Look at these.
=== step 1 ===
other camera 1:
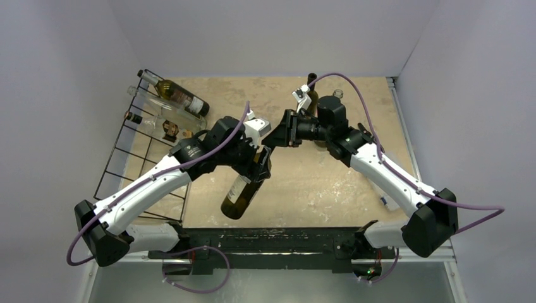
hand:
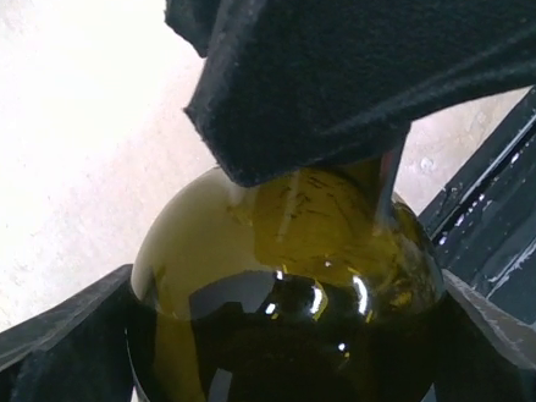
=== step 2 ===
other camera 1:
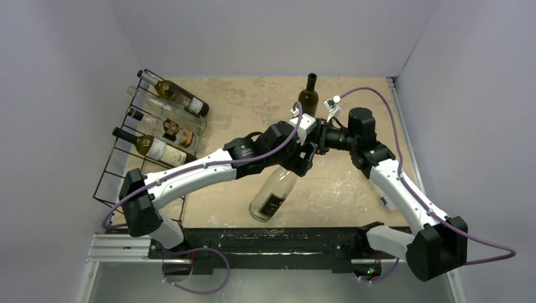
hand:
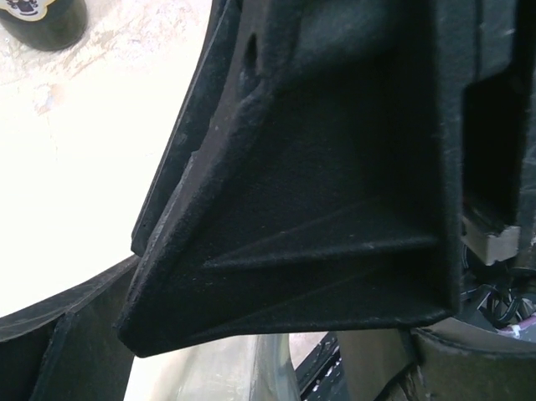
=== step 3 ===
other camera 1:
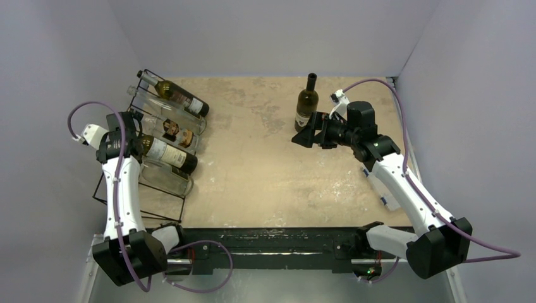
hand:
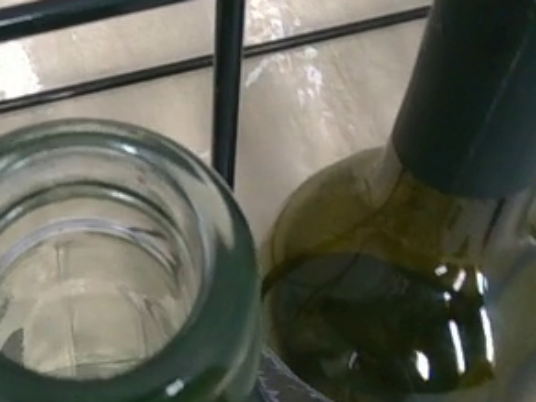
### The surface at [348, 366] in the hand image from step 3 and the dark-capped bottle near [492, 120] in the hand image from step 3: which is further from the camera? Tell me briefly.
I'd go with the surface at [348, 366] in the hand image from step 3.

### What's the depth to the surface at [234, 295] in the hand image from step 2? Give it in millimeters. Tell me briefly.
The surface at [234, 295] in the hand image from step 2 sits about 81 millimetres away.

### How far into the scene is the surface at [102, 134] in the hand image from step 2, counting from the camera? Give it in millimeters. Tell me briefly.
Roughly 336 millimetres from the viewpoint.

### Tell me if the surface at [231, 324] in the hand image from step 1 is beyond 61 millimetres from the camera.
Yes

